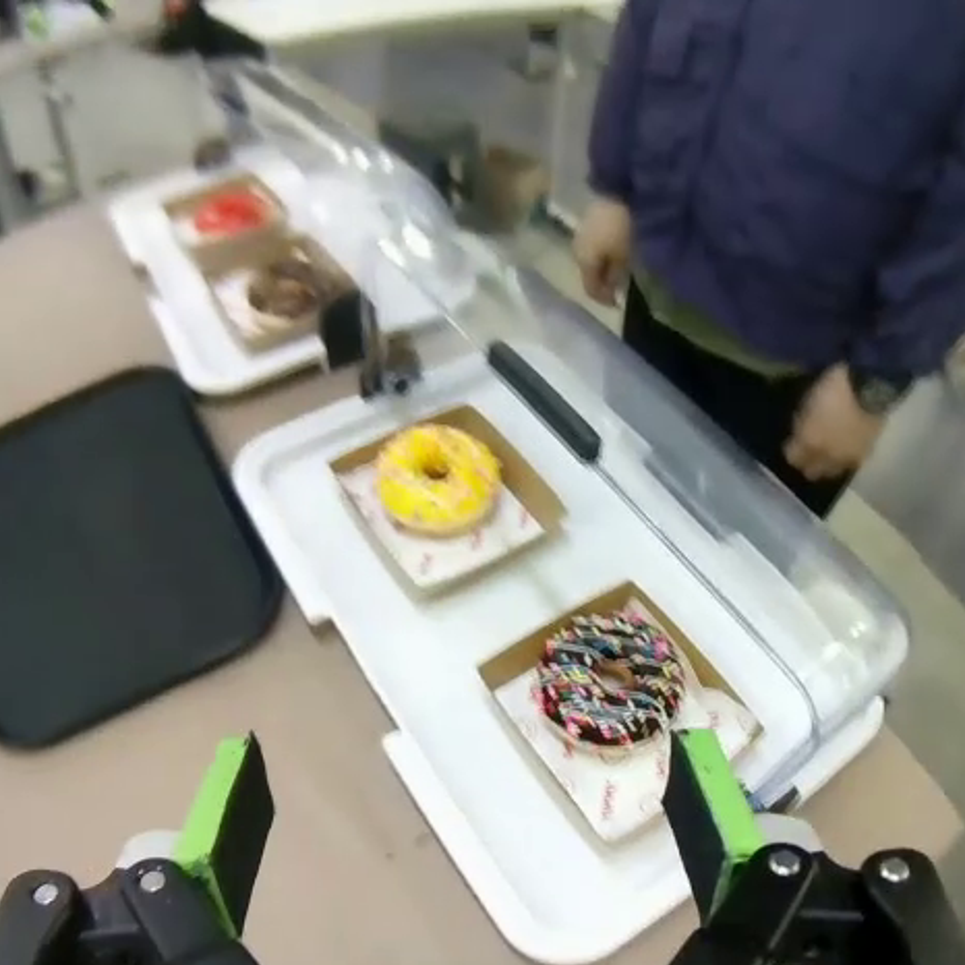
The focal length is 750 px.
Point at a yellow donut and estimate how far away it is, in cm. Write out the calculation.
Location: (437, 477)
Endpoints: (377, 480), (498, 480)
Size in the image = 498 − 377 = 121 px
Physical size ≈ 9.1 cm
Distance from the camera = focal length × physical size ÷ size in the image = 750 × 9.1 ÷ 121 = 56.4 cm
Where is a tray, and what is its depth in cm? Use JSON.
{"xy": [419, 651], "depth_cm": 51.6}
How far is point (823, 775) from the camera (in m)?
0.434
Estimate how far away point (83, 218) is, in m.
0.889
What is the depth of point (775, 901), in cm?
8.7
